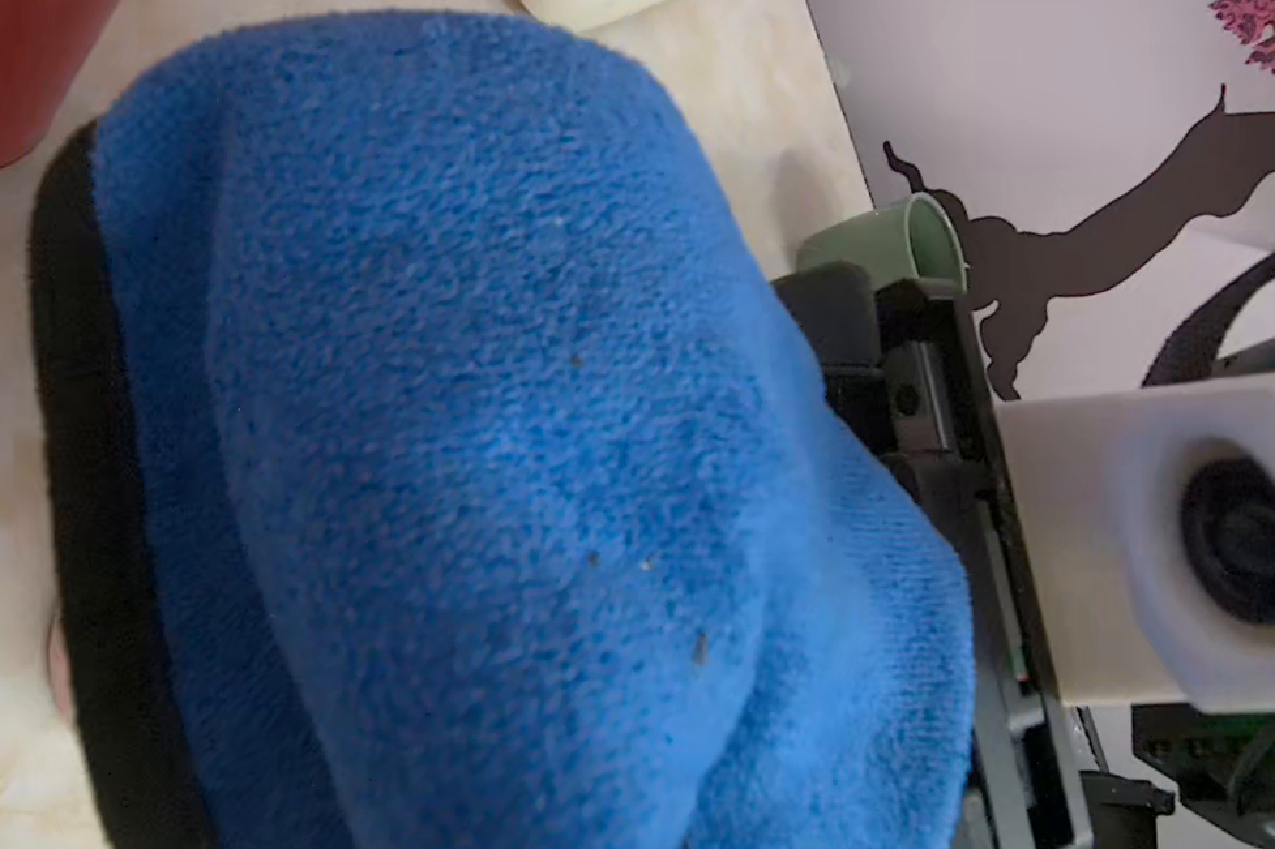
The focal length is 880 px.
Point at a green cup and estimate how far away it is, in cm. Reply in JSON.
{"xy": [899, 243], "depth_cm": 53.0}
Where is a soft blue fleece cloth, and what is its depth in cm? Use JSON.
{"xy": [560, 608], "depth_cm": 6.8}
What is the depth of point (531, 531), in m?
0.07
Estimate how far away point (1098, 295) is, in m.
0.66
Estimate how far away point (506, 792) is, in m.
0.06
